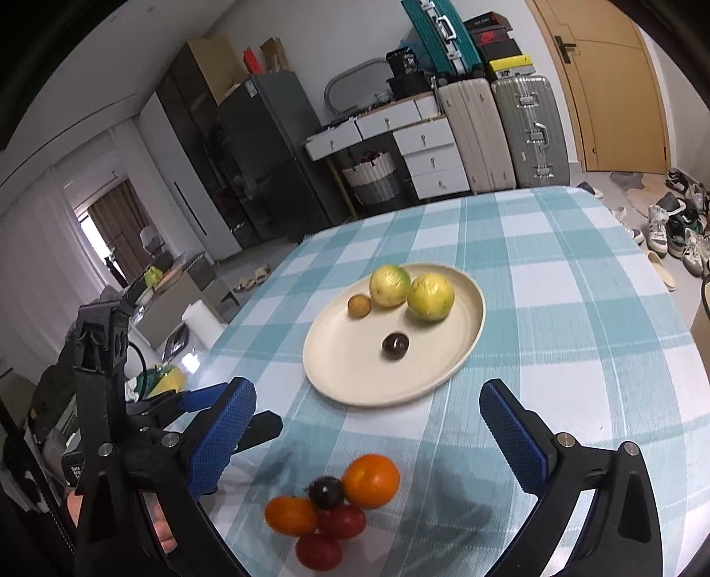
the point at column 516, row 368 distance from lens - 0.204 m
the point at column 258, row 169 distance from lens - 1.917 m
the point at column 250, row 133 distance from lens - 1.661 m
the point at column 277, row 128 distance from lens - 1.566 m
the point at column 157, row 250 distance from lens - 3.093 m
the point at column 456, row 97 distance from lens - 1.104 m
